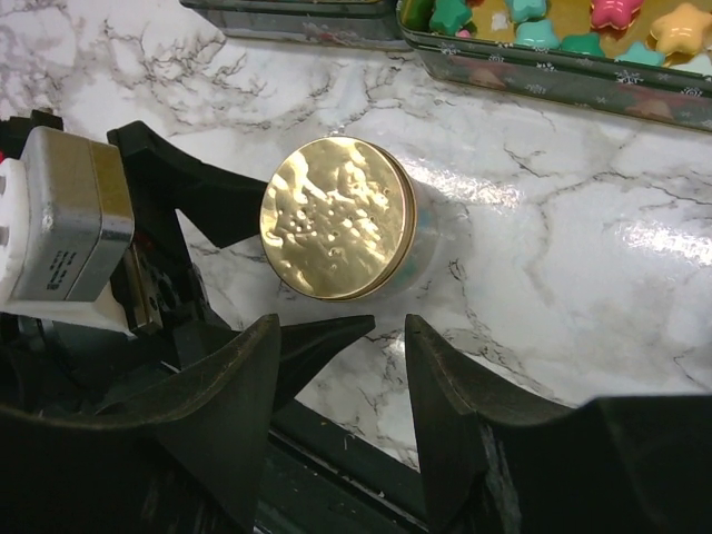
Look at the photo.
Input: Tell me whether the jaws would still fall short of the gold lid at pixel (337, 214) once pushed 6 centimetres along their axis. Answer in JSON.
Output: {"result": true}
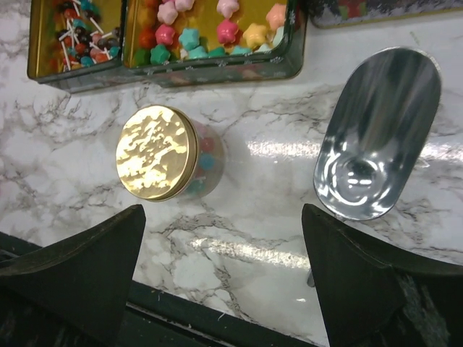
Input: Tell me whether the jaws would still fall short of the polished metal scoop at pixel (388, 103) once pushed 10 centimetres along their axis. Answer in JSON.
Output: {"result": false}
